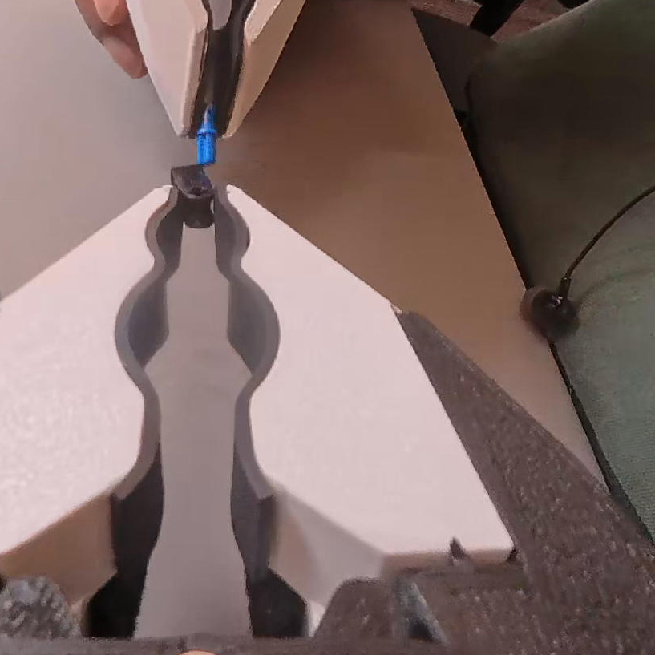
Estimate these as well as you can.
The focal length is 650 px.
[request] If I'm looking through this camera, how far away is the point at column 396, row 212? Measure in millimeters.
[reply] 267 mm from the camera.
[request] If I'm looking through this camera, how far away is the point at column 447, row 155? Measure in millimeters.
[reply] 300 mm from the camera.
[request] If I'm looking through this camera, how far away is the point at column 391, row 473? Measure in millimeters.
[reply] 77 mm from the camera.
